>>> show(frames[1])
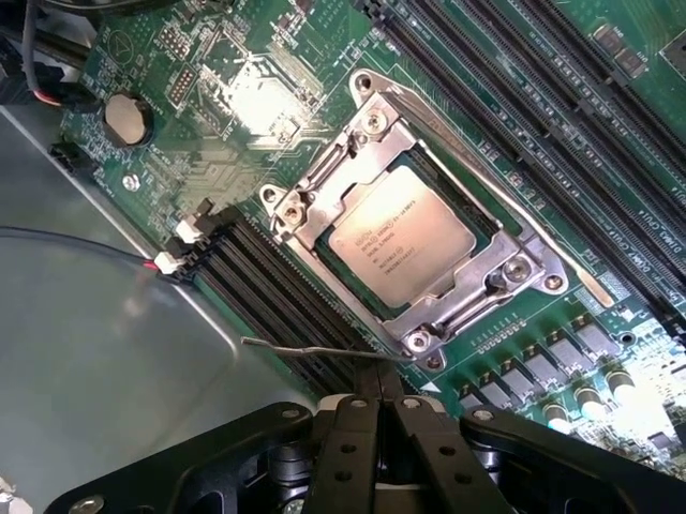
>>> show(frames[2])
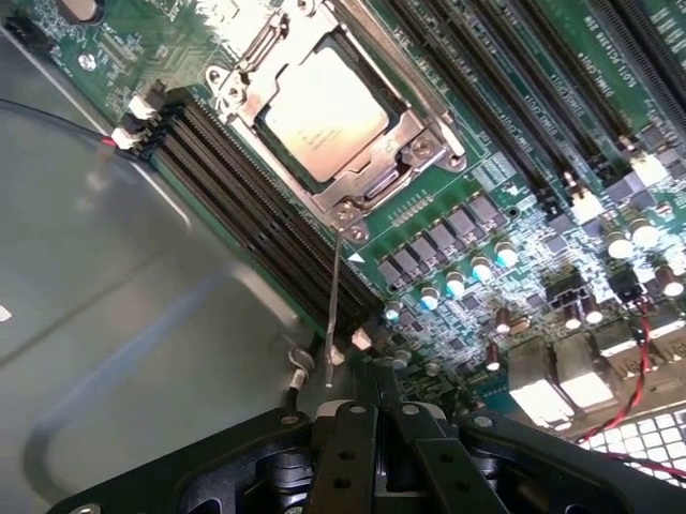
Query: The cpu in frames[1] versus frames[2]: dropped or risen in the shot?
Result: dropped
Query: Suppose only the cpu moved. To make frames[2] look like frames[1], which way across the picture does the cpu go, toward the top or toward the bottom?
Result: toward the bottom
